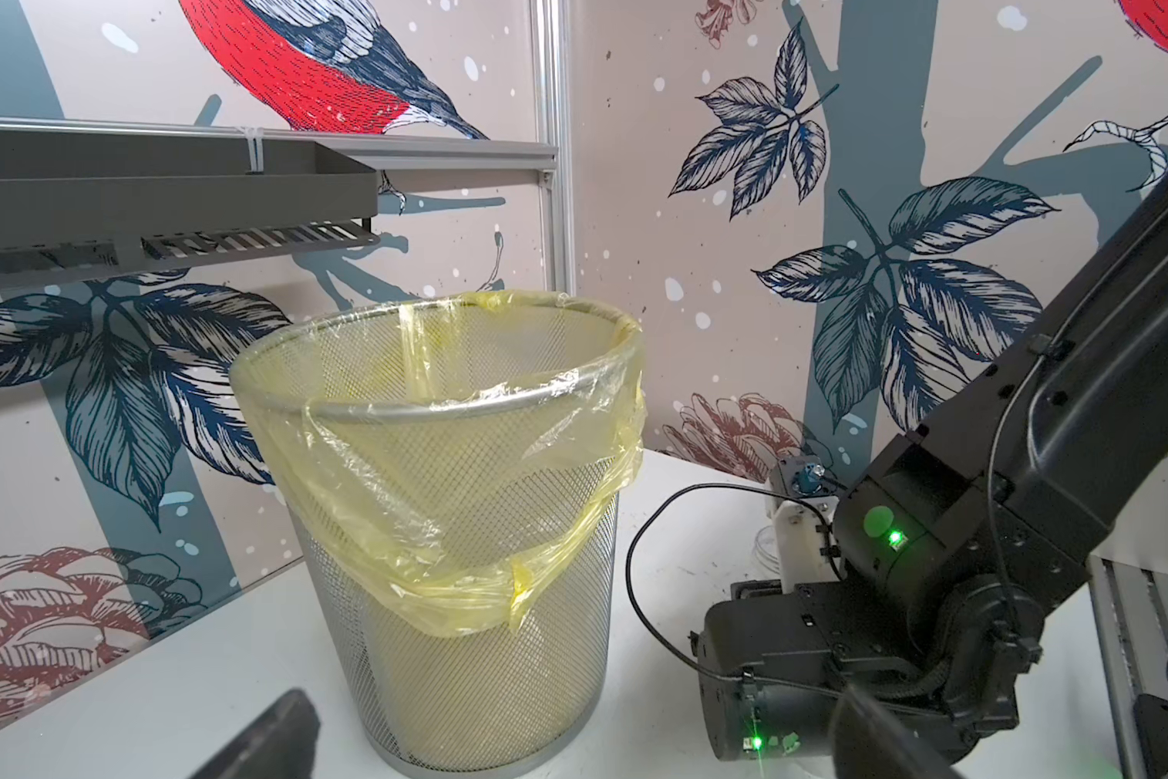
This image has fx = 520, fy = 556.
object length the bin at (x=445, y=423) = 354 millimeters
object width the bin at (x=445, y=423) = 216 millimeters
